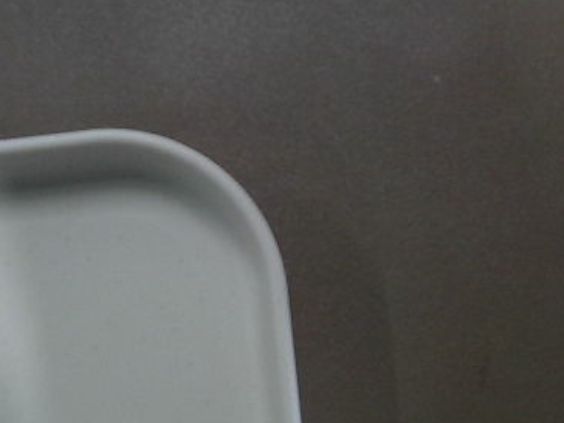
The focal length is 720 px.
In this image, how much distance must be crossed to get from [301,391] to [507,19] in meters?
0.09

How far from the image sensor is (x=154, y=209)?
15.0 centimetres

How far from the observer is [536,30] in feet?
0.51

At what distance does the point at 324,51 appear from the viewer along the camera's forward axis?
154mm

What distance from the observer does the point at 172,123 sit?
6.00 inches

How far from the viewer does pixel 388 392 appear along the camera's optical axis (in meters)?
0.15

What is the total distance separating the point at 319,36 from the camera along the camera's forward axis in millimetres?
154

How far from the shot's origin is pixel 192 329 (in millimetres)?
149

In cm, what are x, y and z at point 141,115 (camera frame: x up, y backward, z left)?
(2.0, -15.2, 3.0)

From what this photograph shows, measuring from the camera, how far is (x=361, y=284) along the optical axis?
15.1 centimetres

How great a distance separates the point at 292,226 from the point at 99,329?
0.05m

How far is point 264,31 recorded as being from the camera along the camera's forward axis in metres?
0.15

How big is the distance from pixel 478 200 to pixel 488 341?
30 millimetres

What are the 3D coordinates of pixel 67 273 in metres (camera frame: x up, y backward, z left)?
(-0.013, -0.149, 0.045)

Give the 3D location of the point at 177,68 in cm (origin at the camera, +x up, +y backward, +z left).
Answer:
(3.0, -15.3, 2.2)

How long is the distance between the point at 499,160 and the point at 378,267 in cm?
3.3

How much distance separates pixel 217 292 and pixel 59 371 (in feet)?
0.12
